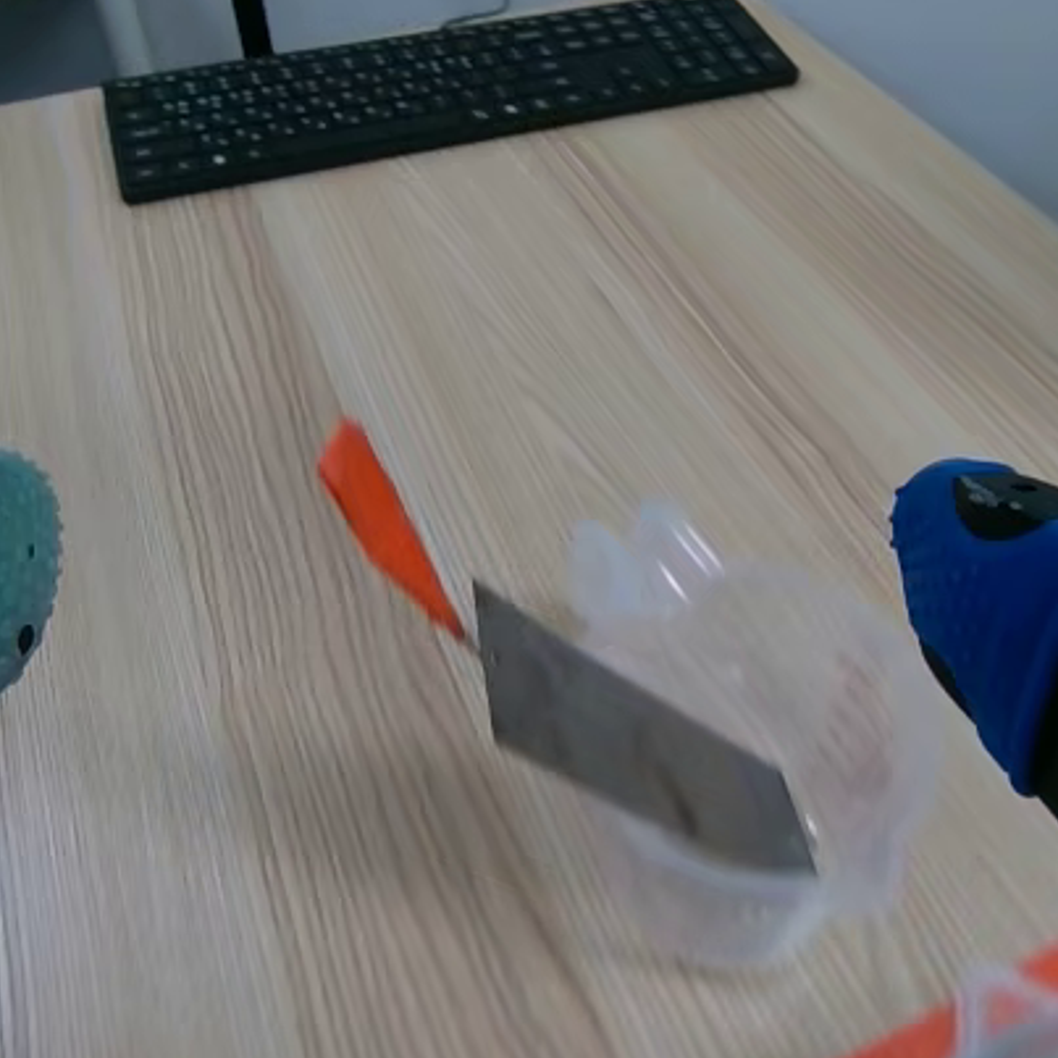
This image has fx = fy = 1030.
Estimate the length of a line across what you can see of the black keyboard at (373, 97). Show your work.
True size ≈ 41.8 cm
Opposite edges: (114, 144), (763, 29)
Apparent size = sqrt((763 - 114)^2 + (144 - 29)^2) = 659 px
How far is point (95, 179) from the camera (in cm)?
58.2
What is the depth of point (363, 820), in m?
0.330
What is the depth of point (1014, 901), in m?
0.314
